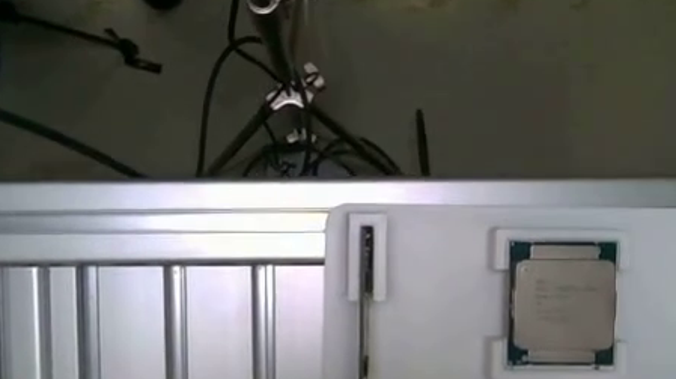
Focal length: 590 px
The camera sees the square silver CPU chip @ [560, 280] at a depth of 9.6in.
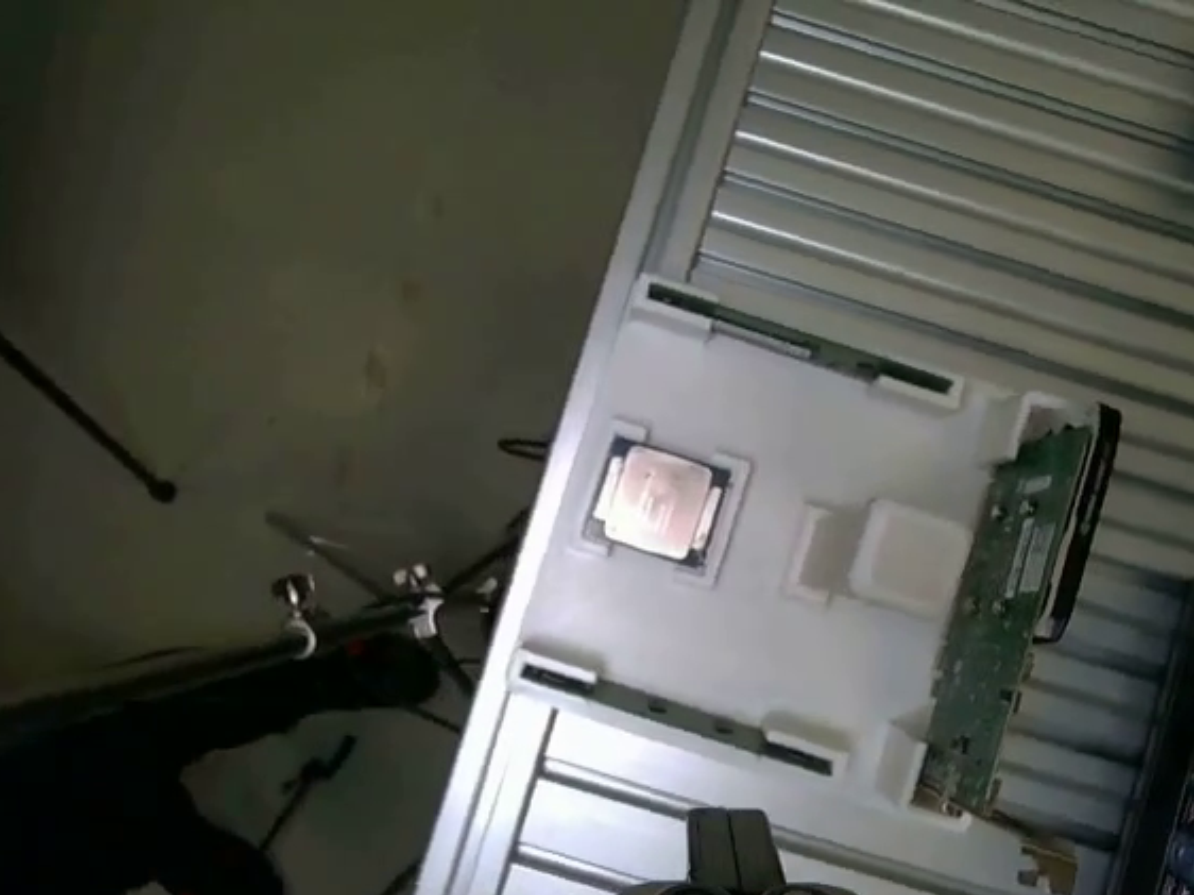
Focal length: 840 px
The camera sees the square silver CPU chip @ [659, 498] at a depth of 14.0in.
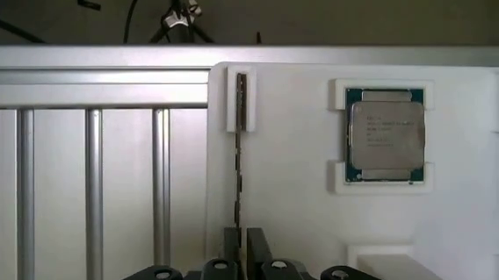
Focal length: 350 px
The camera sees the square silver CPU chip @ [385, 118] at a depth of 7.5in.
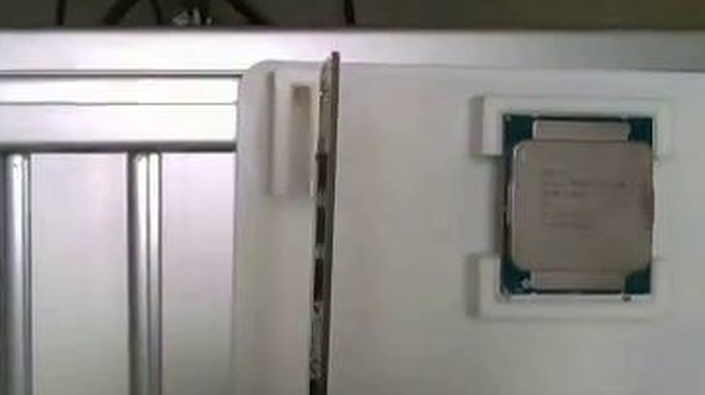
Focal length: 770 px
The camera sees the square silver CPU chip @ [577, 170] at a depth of 8.6in.
